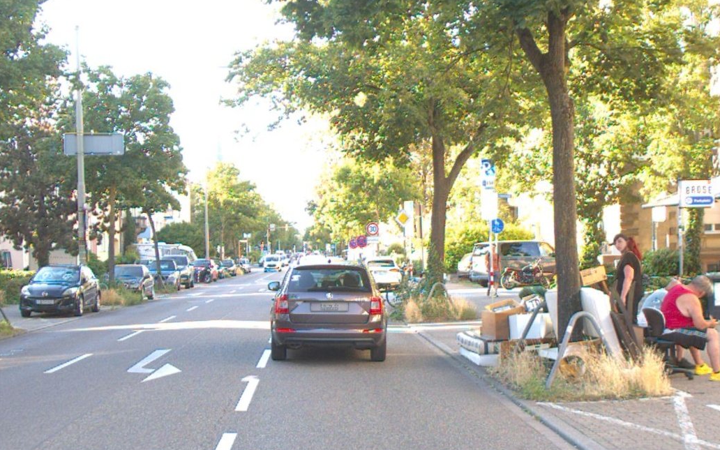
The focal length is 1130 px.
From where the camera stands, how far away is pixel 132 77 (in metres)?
43.2

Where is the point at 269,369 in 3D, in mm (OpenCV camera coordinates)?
(-1250, 1900, 15460)

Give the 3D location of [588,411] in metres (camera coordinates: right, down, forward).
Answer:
(2.28, 1.77, 11.27)

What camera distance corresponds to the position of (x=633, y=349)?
12.8 m

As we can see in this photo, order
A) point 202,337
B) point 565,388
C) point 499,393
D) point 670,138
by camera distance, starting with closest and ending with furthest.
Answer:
point 565,388
point 499,393
point 202,337
point 670,138

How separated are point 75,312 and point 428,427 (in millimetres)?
24377

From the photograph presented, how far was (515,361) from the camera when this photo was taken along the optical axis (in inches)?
557

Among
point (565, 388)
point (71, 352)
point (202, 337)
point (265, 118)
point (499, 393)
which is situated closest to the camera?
point (565, 388)

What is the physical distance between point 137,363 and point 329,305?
3037 millimetres

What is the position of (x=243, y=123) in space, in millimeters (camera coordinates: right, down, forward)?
(-3268, -2721, 31572)

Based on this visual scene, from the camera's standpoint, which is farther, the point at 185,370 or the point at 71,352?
the point at 71,352

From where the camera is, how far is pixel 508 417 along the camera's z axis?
434 inches

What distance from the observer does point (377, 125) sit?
28.1 meters

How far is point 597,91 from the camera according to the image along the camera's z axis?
17200 mm

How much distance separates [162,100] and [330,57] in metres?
19.7

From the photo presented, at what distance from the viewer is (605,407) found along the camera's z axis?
11.4 m

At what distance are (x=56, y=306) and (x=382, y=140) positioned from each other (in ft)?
36.2

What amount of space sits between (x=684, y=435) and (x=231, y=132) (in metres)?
23.4

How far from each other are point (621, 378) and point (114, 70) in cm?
3289

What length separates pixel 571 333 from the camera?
41.3ft

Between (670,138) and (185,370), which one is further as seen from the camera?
(670,138)

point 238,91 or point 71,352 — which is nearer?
point 71,352

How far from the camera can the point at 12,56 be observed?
25.7 m
